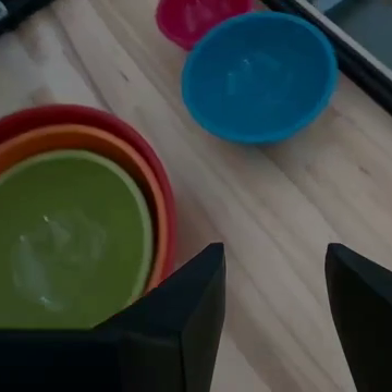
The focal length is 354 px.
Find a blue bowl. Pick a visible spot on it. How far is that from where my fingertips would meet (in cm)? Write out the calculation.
Where the fingertips would meet: pixel (273, 258), depth ≈ 10.9 cm
Blue bowl: pixel (258, 74), depth ≈ 40.3 cm
Forward = object depth - fingertip depth = 40.3 - 10.9 = 29.4 cm
Right of the fingertips ≈ 1.2 cm
Down from the fingertips ≈ -15.9 cm
Total distance = √(forward² + right² + down²) = √(29.4² + 1.2² + (-15.9)²) = 33.4 cm
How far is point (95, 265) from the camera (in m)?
0.33
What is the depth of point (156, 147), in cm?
41.8
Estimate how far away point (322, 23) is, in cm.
42.5
